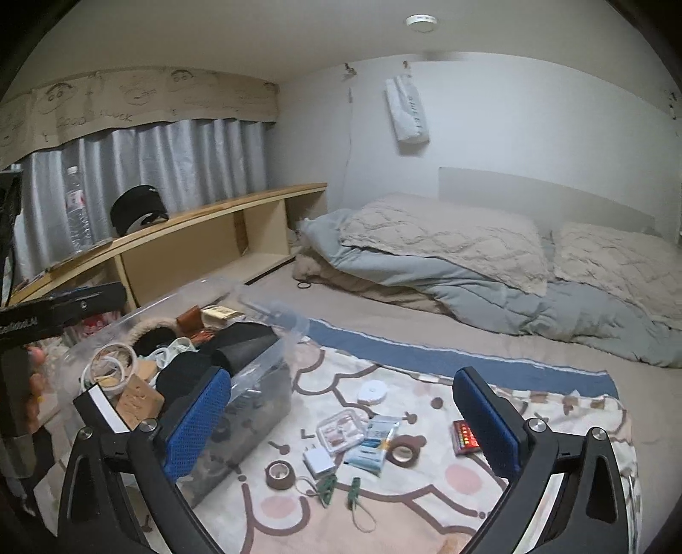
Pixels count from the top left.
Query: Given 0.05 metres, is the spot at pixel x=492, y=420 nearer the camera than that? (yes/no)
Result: No.
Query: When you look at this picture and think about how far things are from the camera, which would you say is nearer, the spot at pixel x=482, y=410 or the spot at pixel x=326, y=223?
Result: The spot at pixel x=482, y=410.
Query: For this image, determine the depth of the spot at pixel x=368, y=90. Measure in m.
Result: 0.944 metres.
